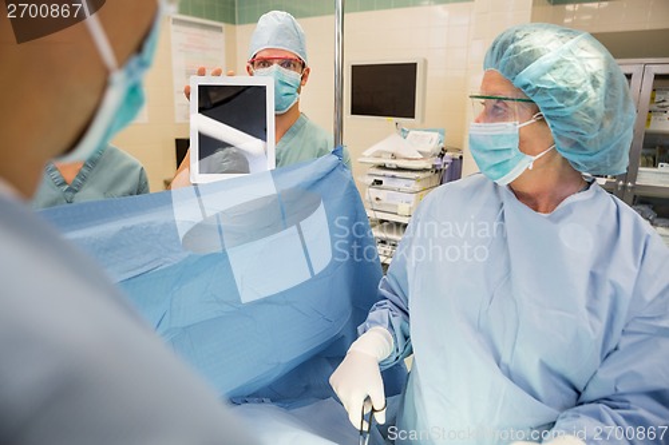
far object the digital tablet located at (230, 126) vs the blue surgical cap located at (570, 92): The digital tablet.
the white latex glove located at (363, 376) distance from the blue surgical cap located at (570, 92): 605mm.
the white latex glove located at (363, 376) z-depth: 1047mm.
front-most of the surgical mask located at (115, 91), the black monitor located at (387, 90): The surgical mask.
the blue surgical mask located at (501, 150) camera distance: 1156mm.
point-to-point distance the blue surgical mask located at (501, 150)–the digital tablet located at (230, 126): 542mm.
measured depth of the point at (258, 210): 1106mm.
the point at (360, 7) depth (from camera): 3164mm.
